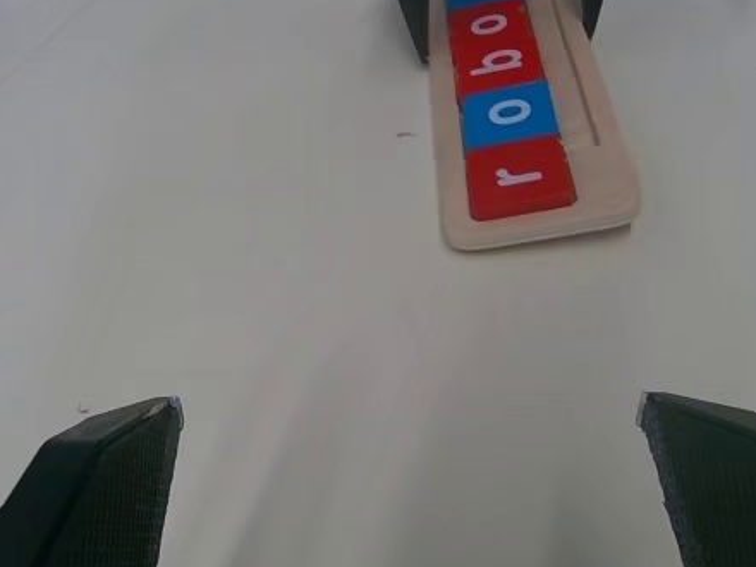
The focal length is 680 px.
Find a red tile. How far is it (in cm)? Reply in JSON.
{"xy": [502, 64], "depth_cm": 24.5}
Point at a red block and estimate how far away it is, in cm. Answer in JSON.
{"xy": [514, 179], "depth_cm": 21.5}
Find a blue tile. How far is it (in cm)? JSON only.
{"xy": [518, 112], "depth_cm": 23.0}
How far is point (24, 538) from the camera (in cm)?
6.4
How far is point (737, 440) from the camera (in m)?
0.079
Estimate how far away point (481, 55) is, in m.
0.252
